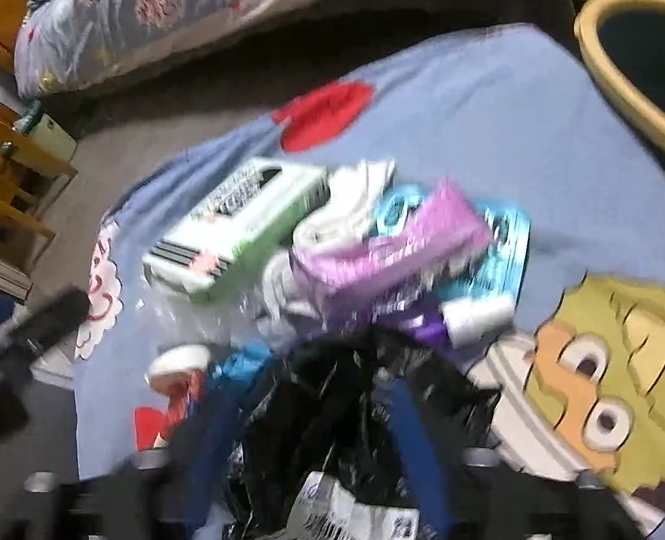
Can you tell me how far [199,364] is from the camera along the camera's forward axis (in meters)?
0.205

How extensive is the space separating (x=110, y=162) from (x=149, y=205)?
2.875 ft

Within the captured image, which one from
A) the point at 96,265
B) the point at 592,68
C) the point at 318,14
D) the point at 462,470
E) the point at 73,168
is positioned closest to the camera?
the point at 462,470

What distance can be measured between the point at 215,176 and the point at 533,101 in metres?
0.273

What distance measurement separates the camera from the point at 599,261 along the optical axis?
0.588 ft

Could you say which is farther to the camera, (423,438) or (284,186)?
(284,186)

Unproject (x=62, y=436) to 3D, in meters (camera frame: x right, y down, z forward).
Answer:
(-0.267, 0.161, 0.281)

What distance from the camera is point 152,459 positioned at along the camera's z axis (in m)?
0.072

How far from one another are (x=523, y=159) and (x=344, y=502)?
0.744 feet

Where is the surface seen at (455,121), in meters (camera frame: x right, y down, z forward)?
(0.091, -0.111, 0.259)

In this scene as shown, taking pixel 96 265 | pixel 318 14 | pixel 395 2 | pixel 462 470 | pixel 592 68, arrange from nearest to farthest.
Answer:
pixel 462 470
pixel 592 68
pixel 96 265
pixel 395 2
pixel 318 14

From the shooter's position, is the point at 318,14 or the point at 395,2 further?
the point at 318,14

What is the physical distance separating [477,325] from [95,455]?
31.9 cm

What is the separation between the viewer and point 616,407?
0.147 meters

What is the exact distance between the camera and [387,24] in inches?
28.85

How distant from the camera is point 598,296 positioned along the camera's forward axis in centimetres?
17.3

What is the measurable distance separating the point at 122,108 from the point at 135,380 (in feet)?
4.232

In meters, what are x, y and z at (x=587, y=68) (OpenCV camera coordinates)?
(0.204, -0.164, 0.222)

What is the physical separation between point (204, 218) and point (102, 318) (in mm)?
174

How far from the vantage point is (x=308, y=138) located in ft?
1.005

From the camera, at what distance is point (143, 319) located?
30.0 cm

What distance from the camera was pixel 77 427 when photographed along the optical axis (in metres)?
0.280

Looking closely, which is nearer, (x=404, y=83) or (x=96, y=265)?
(x=404, y=83)
